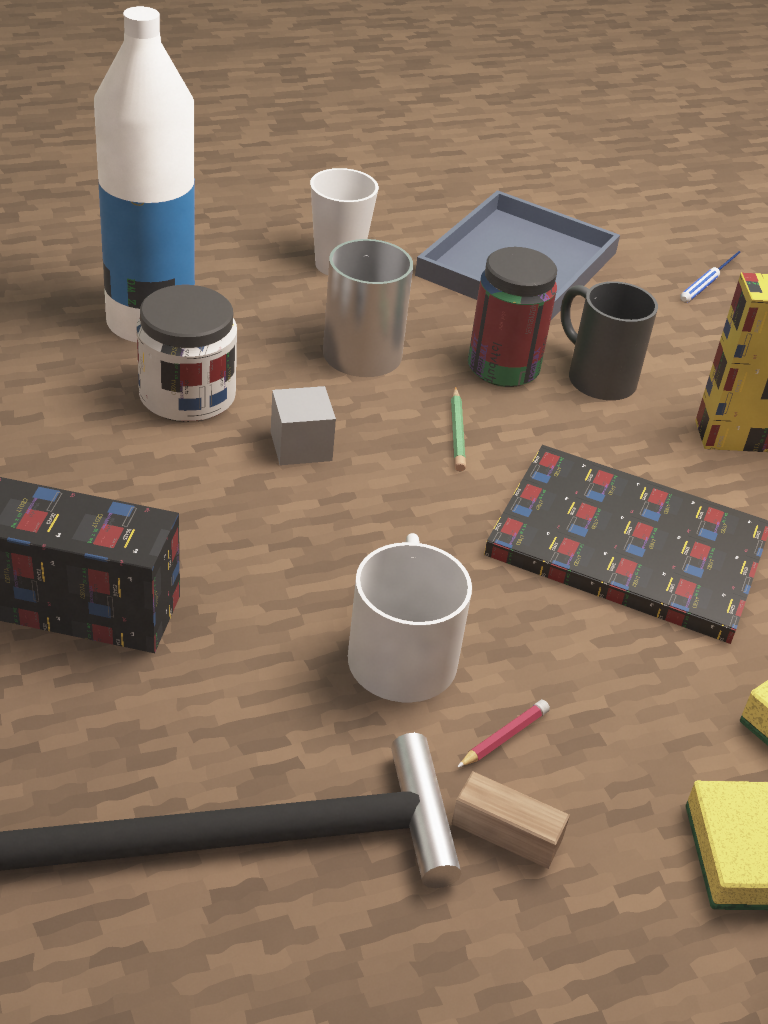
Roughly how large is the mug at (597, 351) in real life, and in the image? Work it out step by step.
Physical span ≈ 11.2 cm
Opposite edges: (586, 394), (615, 282)
Span in the image = √((615 − 586)² + (394 − 282)²) = 116 px
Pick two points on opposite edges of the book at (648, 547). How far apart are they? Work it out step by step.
Physical span ≈ 21.4 cm
Opposite edges: (509, 501), (751, 582)
Span in the image = √((751 − 509)² + (582 − 501)²) = 255 px
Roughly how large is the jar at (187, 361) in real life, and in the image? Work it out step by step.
Physical span ≈ 12.3 cm
Opposite edges: (187, 285), (187, 421)
Span in the image = 421 − 285 = 136 px
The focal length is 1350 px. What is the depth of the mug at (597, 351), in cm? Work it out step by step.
Distance from the camera = focal length × physical span ÷ span in the image = 1350 × 11.2 ÷ 116 = 130.3 cm
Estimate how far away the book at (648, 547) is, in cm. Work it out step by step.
Distance from the camera = focal length × physical span ÷ span in the image = 1350 × 21.4 ÷ 255 = 113.3 cm
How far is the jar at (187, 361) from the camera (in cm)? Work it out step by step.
Distance from the camera = focal length × physical span ÷ span in the image = 1350 × 12.3 ÷ 136 = 122.1 cm
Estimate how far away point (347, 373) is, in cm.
132.2
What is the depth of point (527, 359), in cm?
130.6
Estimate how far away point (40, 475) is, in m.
1.17
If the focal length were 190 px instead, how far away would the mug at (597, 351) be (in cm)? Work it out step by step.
Distance from the camera = focal length × physical span ÷ span in the image = 190 × 11.2 ÷ 116 = 18.3 cm
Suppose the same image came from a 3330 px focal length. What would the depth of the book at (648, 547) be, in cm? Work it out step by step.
Distance from the camera = focal length × physical span ÷ span in the image = 3330 × 21.4 ÷ 255 = 279.5 cm
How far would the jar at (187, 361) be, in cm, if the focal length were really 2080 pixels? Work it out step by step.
Distance from the camera = focal length × physical span ÷ span in the image = 2080 × 12.3 ÷ 136 = 188.1 cm
